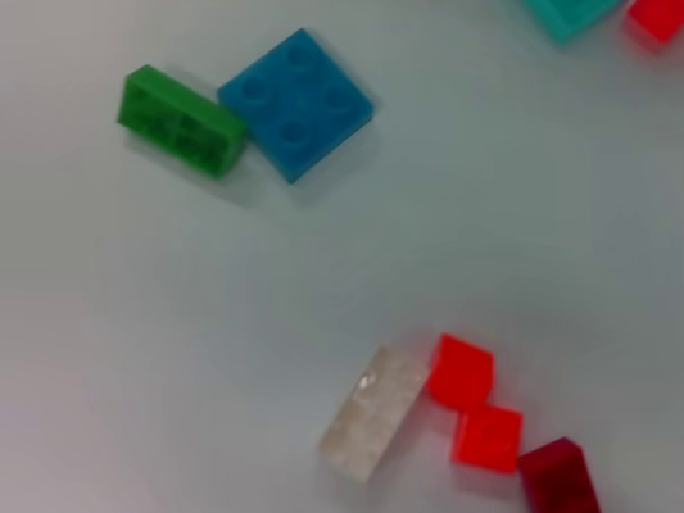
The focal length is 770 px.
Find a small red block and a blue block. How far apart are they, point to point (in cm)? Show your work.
Small red block: at (489, 432), depth ≈ 20.0 cm
Blue block: at (300, 107), depth ≈ 21.5 cm
Gap across the image ≈ 10.0 cm
Depth gap = 21.5 - 20.0 = 1.5 cm
Distance = √(gap across the image² + depth gap²) = √(10.0² + 1.5²) = 10.1 cm
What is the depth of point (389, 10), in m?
0.238
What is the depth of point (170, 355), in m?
0.202
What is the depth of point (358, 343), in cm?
21.0
